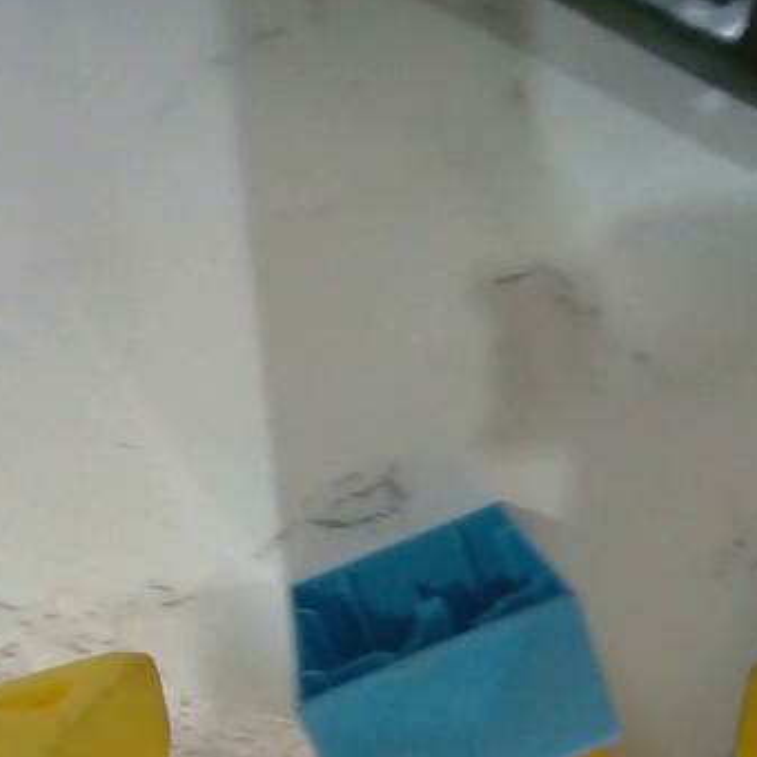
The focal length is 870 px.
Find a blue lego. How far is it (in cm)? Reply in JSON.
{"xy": [448, 671], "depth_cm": 9.1}
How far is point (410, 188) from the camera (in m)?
0.109
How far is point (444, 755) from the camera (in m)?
0.093
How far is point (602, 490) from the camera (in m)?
0.125
